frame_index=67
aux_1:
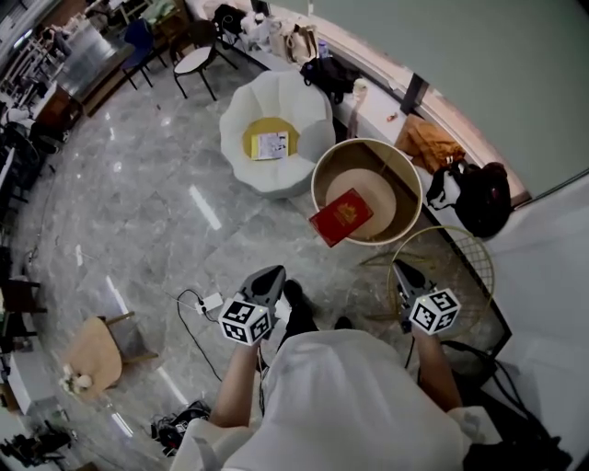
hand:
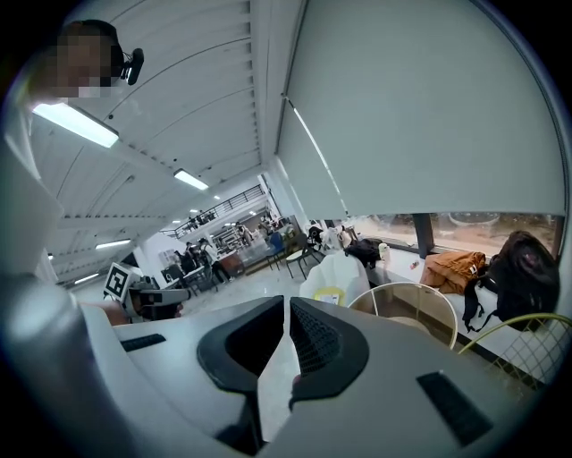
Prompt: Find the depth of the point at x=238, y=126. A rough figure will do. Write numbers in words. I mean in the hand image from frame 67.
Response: One hundred ninety-six centimetres

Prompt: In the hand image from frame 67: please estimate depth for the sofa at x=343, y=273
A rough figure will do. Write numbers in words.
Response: One hundred fifteen centimetres

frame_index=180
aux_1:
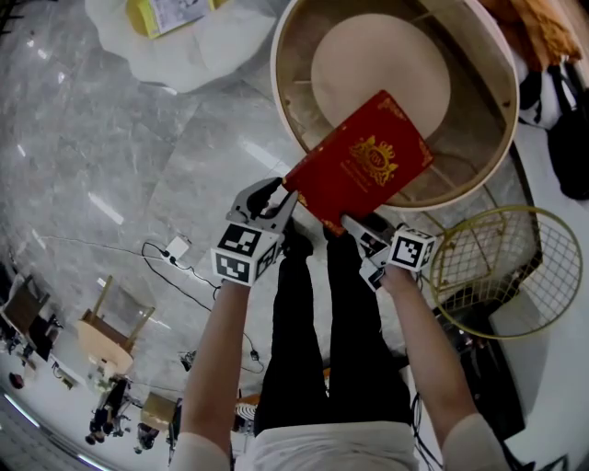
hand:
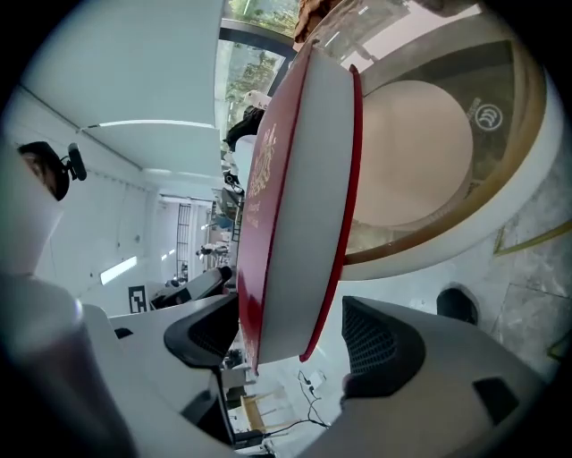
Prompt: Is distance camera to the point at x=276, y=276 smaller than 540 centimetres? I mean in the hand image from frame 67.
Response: Yes

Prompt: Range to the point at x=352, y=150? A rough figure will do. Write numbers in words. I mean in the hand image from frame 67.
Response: Ninety-seven centimetres

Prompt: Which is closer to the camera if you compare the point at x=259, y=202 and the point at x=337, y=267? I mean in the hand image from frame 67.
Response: The point at x=337, y=267

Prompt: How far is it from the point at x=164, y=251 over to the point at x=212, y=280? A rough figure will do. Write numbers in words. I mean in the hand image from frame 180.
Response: Six hundred six centimetres

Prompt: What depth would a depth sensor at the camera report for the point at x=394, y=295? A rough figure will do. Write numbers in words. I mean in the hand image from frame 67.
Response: Seventy-one centimetres

